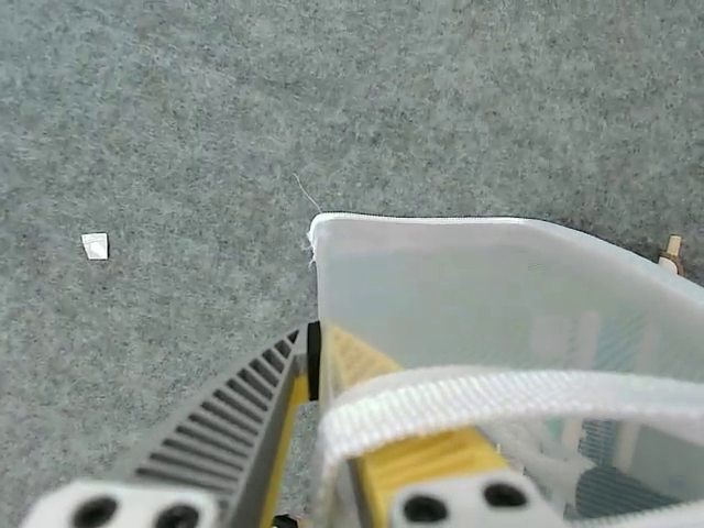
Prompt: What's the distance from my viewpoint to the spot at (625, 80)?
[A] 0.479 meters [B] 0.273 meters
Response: [B]

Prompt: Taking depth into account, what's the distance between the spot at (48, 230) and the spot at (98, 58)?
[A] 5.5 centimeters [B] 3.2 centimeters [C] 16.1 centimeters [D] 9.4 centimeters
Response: [D]

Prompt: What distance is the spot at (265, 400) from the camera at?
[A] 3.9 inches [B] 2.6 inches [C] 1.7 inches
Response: [A]

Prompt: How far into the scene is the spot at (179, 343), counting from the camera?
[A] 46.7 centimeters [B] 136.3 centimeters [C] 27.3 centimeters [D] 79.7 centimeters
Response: [C]

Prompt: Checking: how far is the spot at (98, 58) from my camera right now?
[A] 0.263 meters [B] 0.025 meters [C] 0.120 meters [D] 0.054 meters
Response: [A]

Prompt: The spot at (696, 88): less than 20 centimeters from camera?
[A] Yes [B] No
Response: [B]

